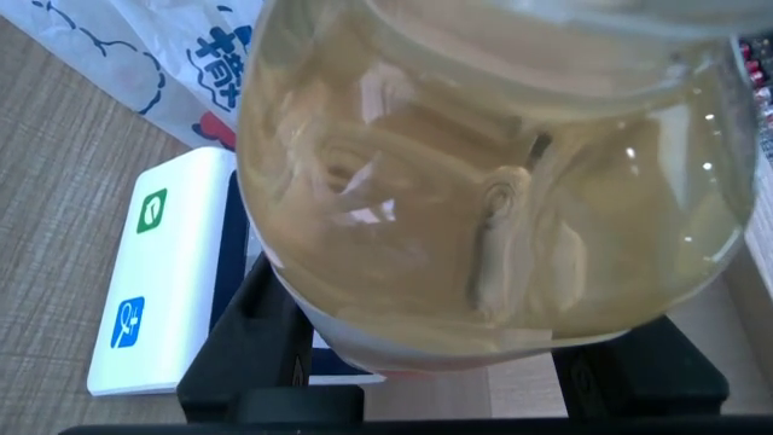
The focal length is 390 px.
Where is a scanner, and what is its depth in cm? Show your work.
Pixel: (163, 290)
Edge pixels: (153, 392), (215, 147)
Size in pixels = sqrt((215 - 153)**2 + (392 - 147)**2) = 253 px
Real size ~ 9.1 cm
Depth = focal length * real size / size in pixels = 390 * 9.1 / 253 = 14.0 cm
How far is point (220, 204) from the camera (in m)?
0.146
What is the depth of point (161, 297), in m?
0.133
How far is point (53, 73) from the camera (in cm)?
16.4
